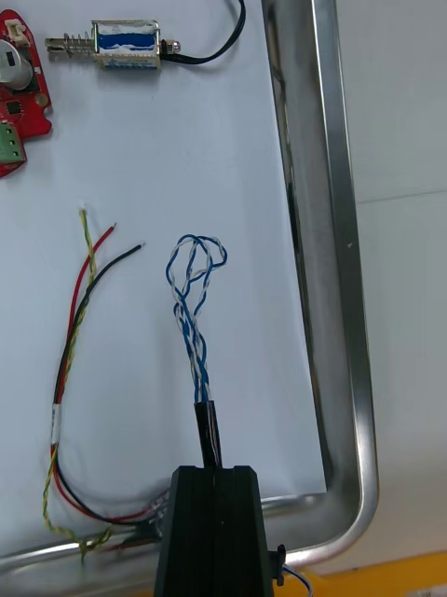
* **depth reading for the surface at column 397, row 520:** 237 millimetres.
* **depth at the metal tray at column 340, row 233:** 175 millimetres.
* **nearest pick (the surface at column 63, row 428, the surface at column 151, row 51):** The surface at column 151, row 51.
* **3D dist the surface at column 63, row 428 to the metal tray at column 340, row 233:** 181 millimetres.
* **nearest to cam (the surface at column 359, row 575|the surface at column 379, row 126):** The surface at column 379, row 126.
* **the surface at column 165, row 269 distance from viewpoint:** 198 millimetres.
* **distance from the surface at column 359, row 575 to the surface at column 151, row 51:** 326 millimetres.
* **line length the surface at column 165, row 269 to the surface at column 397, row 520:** 220 millimetres.
